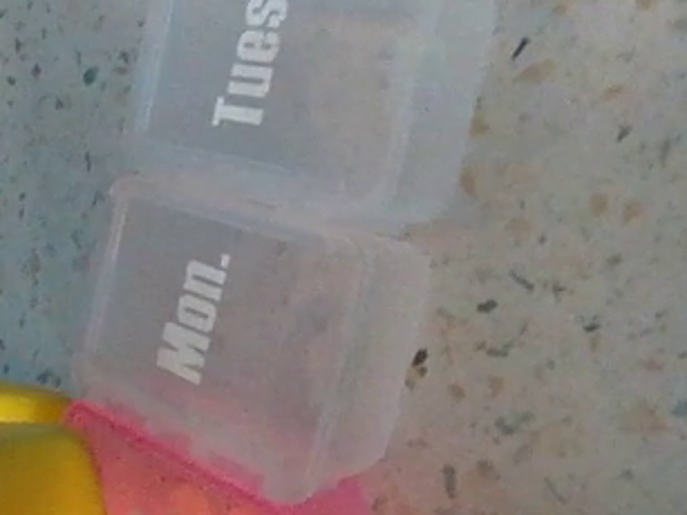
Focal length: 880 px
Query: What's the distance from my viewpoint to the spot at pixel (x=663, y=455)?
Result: It's 9.1 centimetres away.
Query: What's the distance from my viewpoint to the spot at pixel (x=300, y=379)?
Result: It's 8.8 centimetres away.
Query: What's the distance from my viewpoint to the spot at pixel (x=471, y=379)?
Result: It's 10.3 centimetres away.
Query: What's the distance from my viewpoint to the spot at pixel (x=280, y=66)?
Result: It's 9.1 centimetres away.
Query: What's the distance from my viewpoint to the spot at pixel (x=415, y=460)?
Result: It's 10.6 centimetres away.
